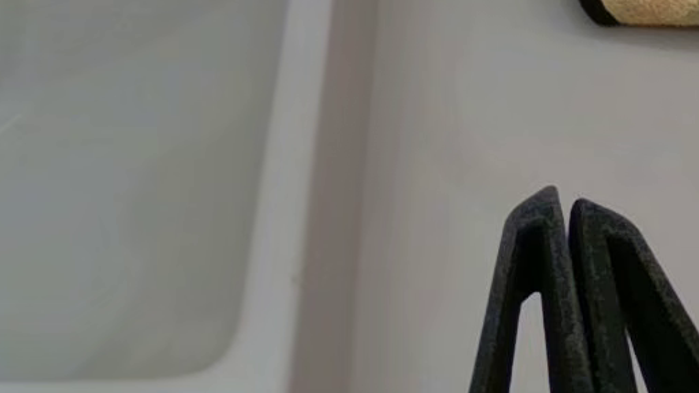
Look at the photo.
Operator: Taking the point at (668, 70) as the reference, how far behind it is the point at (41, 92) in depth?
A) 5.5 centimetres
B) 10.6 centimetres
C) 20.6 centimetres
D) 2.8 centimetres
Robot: B
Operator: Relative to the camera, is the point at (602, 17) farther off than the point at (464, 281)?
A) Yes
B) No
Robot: A
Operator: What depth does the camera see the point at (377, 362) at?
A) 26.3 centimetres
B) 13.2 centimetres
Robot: A
